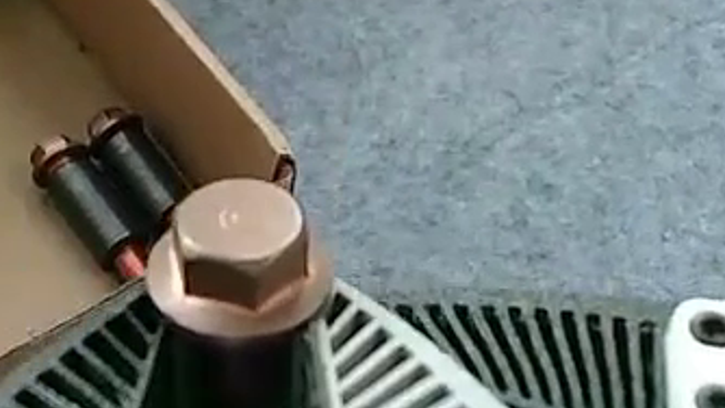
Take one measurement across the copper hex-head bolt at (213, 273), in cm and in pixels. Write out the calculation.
Physical span ≈ 2.0 cm
Endpoints: (155, 300), (308, 229)
Apparent span = √((308 - 155)² + (300 - 229)²) = 169 px
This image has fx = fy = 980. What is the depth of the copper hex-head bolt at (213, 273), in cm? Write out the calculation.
Distance from the camera = focal length · physical span / apparent span = 980 · 2.0 / 169 = 11.6 cm
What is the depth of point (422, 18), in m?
0.391
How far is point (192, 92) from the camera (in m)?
0.297
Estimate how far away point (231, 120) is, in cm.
28.3
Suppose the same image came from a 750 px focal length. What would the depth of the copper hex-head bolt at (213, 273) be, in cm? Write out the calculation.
Distance from the camera = focal length · physical span / apparent span = 750 · 2.0 / 169 = 8.9 cm
